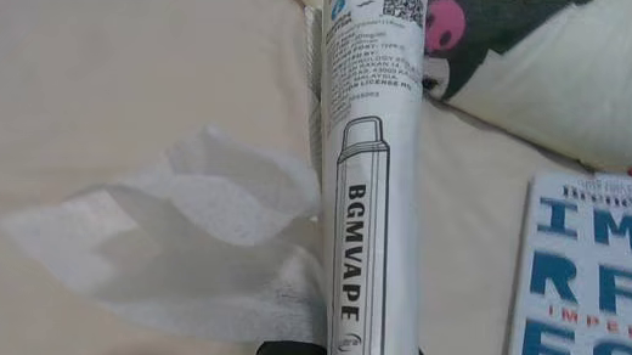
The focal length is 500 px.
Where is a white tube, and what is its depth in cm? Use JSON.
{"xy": [374, 7], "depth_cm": 9.8}
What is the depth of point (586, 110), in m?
0.371
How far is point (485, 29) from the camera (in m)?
0.387
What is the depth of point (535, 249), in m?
0.314
